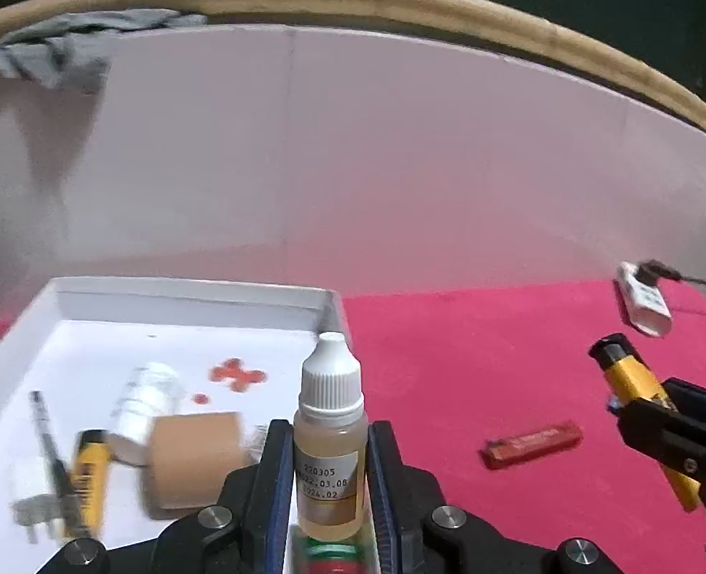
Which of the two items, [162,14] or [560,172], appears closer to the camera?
[162,14]

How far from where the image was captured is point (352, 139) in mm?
360

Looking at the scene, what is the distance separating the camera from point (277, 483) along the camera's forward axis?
85mm

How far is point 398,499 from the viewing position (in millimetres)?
82

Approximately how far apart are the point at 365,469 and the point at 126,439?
167 millimetres

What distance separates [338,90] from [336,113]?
20 mm

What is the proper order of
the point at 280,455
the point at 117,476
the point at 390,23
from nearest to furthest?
1. the point at 280,455
2. the point at 117,476
3. the point at 390,23

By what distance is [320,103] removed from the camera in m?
0.337

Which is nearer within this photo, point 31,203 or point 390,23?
point 31,203

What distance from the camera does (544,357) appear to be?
374 millimetres

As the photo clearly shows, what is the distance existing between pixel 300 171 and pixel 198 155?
8.6 cm

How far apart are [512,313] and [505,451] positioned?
0.199 metres

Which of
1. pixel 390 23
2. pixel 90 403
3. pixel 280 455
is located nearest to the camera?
pixel 280 455

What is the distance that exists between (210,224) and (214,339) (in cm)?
9.7

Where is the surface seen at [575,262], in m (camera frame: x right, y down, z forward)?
(0.279, -0.036, 0.504)

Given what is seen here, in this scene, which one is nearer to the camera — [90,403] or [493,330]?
[90,403]

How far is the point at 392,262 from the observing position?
42.8cm

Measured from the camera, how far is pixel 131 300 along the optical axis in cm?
33.9

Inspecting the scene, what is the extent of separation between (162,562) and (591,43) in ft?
1.944

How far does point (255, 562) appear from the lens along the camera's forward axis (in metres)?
0.064

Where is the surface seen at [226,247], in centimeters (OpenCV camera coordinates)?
(-10.9, -3.6, 37.3)

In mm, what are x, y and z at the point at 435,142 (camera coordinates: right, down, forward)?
(75, -132, 382)

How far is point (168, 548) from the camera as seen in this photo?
0.062 m
